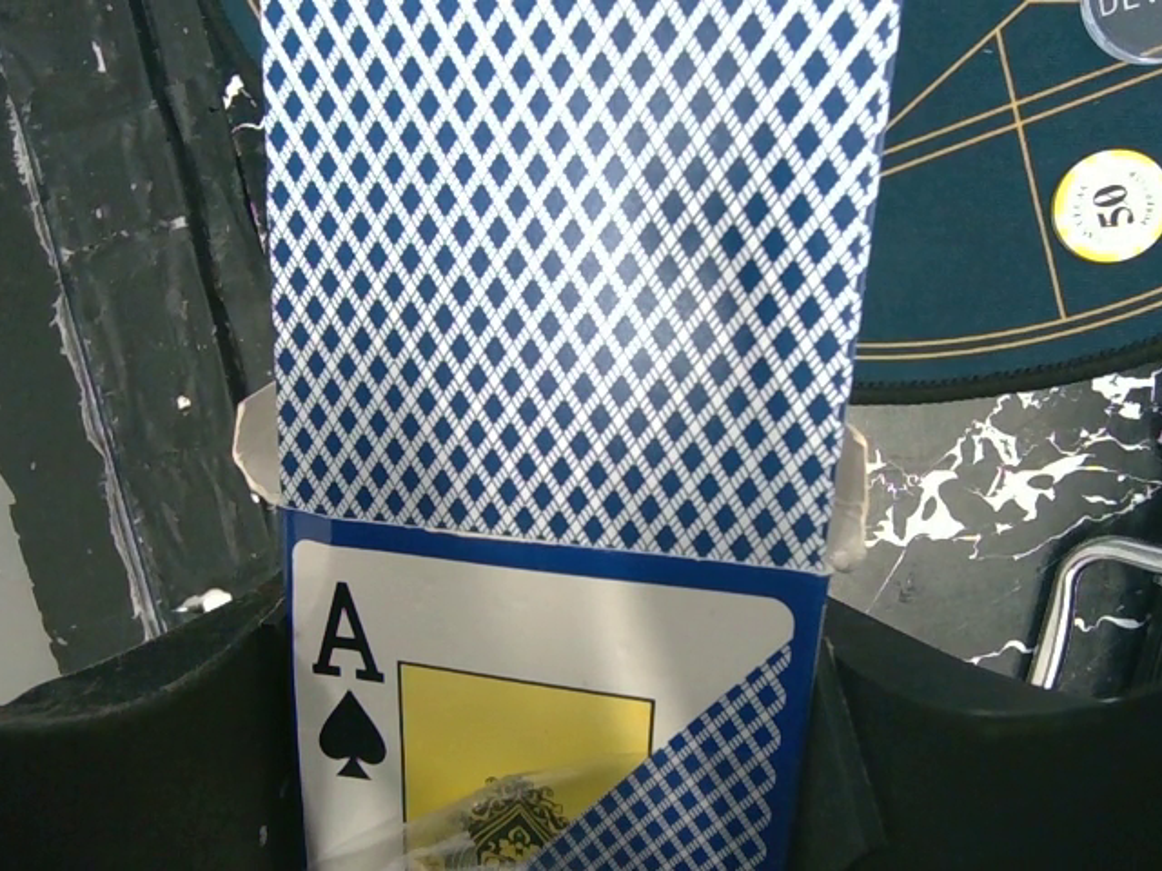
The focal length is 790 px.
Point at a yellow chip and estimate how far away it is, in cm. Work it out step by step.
Location: (1113, 198)
Opposite edges: (1086, 259), (1139, 153)
Size in the image = √((1139 - 1086)² + (259 - 153)²) = 119 px
Real size ≈ 4.1 cm
Distance = focal length · real size / size in the image = 790 · 4.1 / 119 = 27.2 cm
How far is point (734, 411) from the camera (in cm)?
7.8
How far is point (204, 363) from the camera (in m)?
0.343
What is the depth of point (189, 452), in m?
0.347
